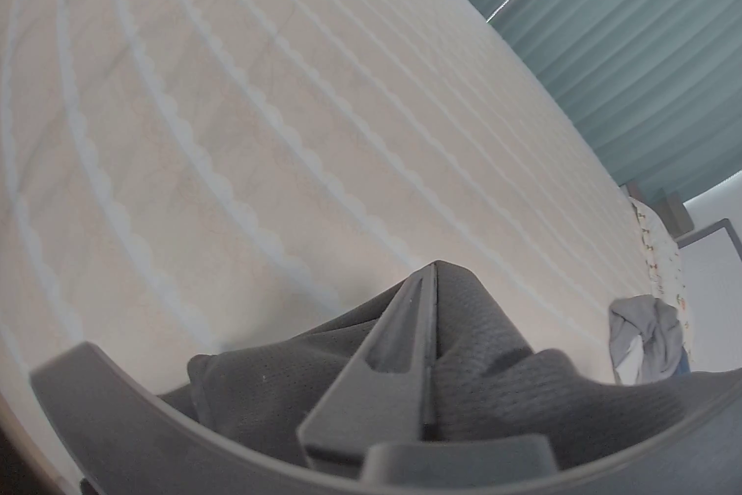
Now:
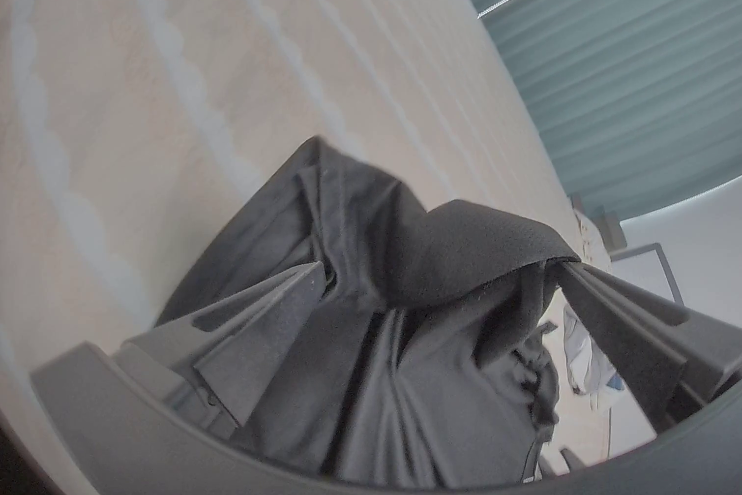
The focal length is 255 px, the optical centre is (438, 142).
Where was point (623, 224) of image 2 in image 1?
[687, 205]
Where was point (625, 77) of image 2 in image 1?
[654, 45]
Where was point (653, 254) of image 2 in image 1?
[722, 232]
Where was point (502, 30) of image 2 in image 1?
[515, 28]
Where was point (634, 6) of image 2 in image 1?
out of view
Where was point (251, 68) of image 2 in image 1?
[223, 114]
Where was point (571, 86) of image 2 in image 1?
[600, 68]
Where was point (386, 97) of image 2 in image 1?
[346, 115]
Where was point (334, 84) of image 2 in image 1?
[292, 113]
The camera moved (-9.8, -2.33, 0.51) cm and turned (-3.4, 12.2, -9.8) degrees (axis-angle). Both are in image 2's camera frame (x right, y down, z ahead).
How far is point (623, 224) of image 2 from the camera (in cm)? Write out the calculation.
Same point in image 1: (687, 205)
Lens distortion: too large to triangulate
Depth by eye ≈ 151.6 cm
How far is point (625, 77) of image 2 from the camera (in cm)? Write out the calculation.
Same point in image 1: (654, 45)
Lens distortion: too large to triangulate
Depth by eye ≈ 118.7 cm
